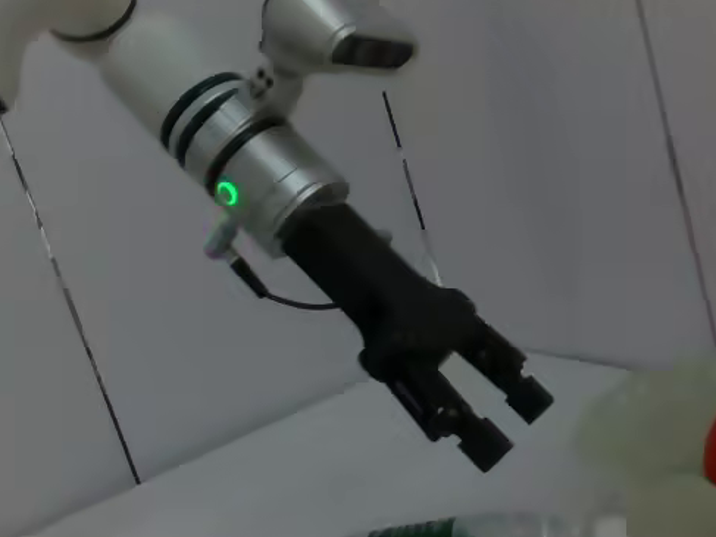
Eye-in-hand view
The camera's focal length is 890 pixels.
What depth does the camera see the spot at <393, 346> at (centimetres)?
The camera is 43 cm from the spot at <393, 346>.
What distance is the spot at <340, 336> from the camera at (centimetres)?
The camera is 104 cm from the spot at <340, 336>.
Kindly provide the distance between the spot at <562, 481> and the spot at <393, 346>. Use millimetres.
My estimate is 278 mm.
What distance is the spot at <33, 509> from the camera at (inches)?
Maybe 36 in.
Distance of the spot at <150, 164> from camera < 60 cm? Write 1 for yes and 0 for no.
0
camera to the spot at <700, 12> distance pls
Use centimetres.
Roughly 63 cm from the viewpoint.
